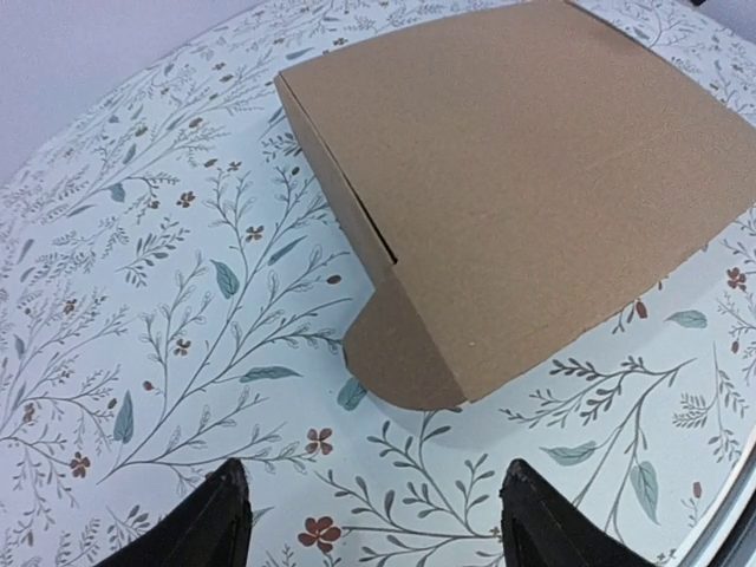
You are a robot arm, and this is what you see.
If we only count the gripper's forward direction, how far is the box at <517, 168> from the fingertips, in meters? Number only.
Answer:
0.112
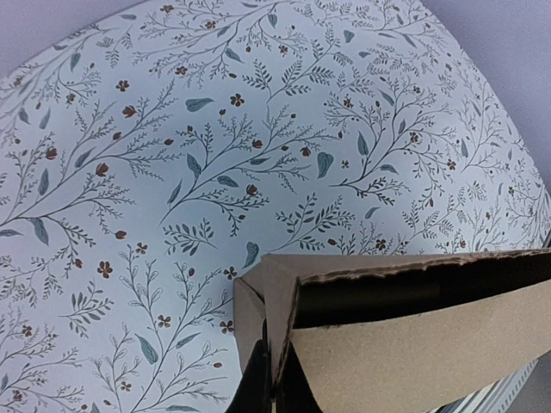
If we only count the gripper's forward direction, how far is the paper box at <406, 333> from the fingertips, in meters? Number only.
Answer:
0.014
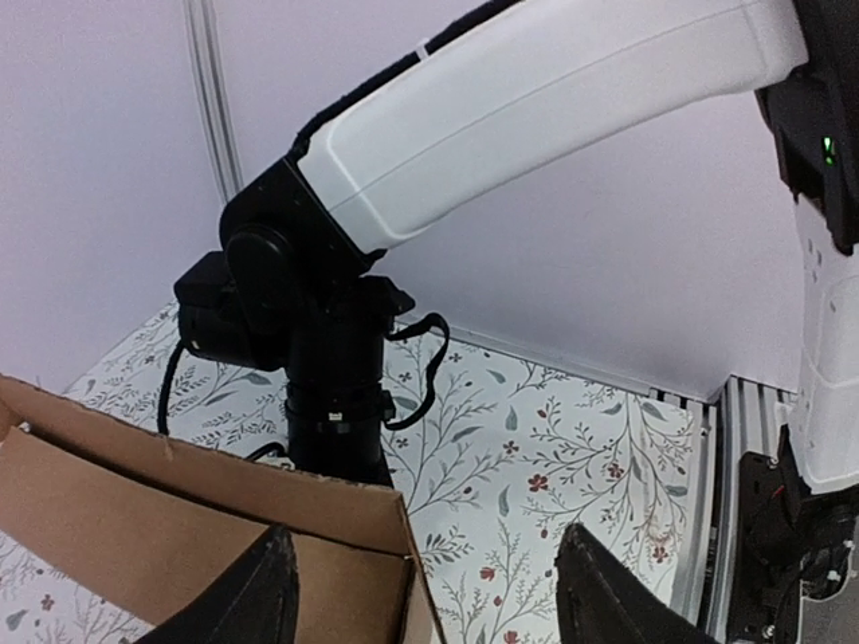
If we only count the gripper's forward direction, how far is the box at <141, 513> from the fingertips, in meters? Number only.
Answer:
0.048
